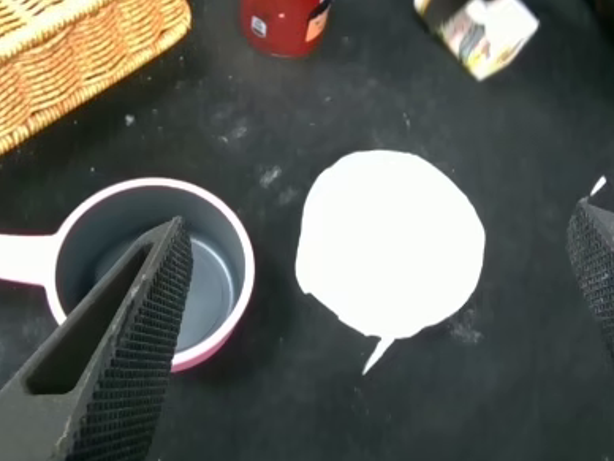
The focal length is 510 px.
The white disc is roughly 10.4 centimeters across.
The distance from the camera to the pink pot is 27.8 centimeters.
